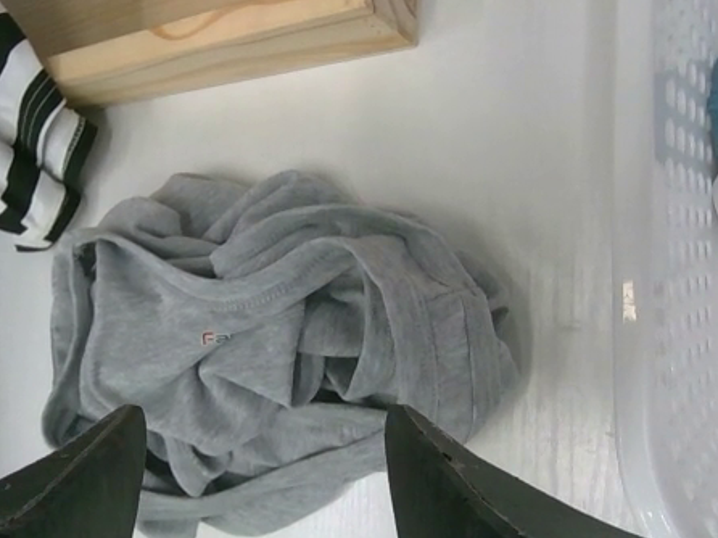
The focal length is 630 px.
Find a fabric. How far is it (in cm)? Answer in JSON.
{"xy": [271, 313], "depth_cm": 27.7}
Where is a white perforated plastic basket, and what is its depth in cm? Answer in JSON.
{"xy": [704, 329], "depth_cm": 21.2}
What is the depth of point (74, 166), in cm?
41.1
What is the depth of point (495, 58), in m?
0.275
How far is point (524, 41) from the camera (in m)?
0.268
